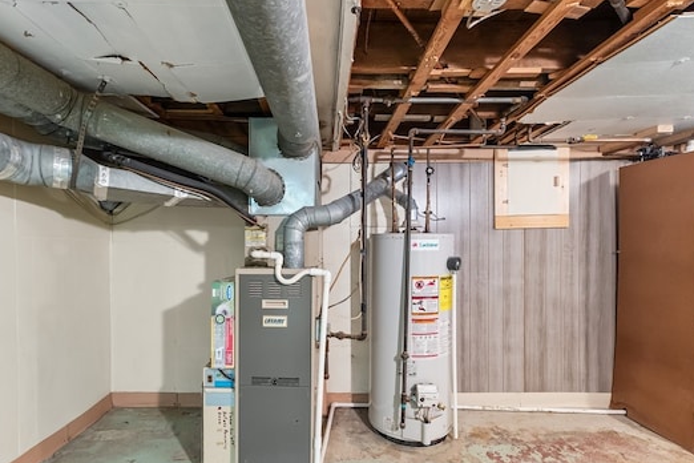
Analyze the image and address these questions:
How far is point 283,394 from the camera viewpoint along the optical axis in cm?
201

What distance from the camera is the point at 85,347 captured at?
8.50 ft

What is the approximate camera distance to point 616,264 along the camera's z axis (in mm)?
3211

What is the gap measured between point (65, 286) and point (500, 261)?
3296 mm

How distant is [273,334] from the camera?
6.67ft

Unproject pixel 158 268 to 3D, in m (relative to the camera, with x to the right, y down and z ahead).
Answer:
(-1.57, 0.31, 2.98)

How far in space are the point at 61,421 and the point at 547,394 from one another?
12.0 feet

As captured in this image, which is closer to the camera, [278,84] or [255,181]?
[278,84]

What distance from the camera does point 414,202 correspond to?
283 centimetres

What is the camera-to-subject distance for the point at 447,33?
4.88 feet

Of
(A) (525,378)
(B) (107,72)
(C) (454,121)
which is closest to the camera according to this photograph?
(B) (107,72)

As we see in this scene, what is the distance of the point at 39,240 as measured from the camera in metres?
2.19

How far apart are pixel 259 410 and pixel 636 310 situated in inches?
116

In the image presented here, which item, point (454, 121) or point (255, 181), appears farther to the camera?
point (454, 121)

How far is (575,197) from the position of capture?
10.5 ft

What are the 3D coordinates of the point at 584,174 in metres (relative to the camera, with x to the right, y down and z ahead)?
(1.99, -0.47, 3.23)

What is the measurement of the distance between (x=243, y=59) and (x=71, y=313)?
7.18 ft

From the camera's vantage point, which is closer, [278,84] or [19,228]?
[278,84]

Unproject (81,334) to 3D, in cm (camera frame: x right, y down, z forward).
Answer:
(-193, 75, 255)

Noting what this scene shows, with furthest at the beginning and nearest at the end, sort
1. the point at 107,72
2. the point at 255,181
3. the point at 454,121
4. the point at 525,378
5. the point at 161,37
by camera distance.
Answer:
1. the point at 525,378
2. the point at 454,121
3. the point at 255,181
4. the point at 107,72
5. the point at 161,37

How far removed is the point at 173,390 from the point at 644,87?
377cm

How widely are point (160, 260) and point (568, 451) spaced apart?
330 centimetres

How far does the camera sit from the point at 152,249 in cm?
299
